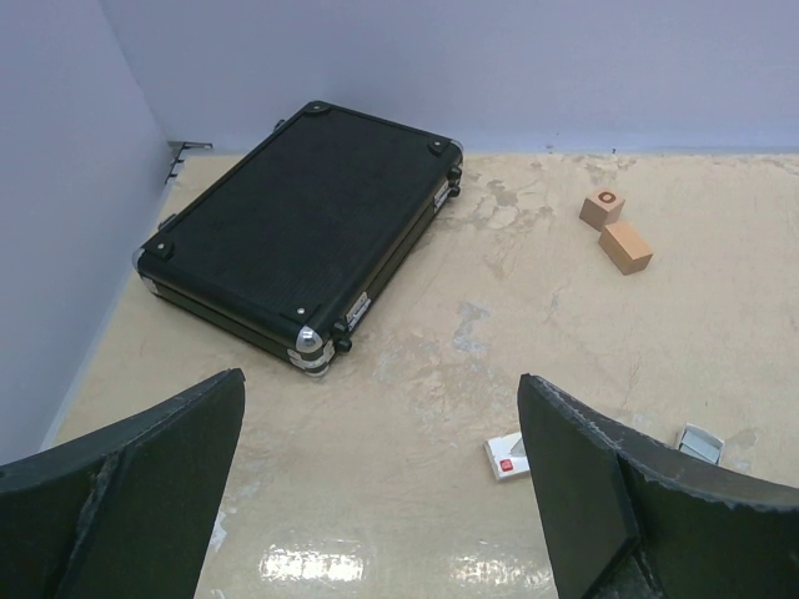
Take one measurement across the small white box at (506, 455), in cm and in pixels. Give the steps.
Actual size ≈ 3.0 cm
Endpoints: (501, 437), (512, 477)
Size in pixels = √((512 − 501)² + (477 − 437)²) = 41 px
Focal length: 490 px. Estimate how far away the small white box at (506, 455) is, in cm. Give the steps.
Distance = focal length × actual size / size in pixels = 490 × 3.0 / 41 = 35.9 cm
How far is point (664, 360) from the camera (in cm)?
43.0
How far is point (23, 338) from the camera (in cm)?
41.2
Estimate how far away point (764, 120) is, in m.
0.596
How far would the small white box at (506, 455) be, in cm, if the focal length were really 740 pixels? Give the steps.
Distance = focal length × actual size / size in pixels = 740 × 3.0 / 41 = 54.1 cm
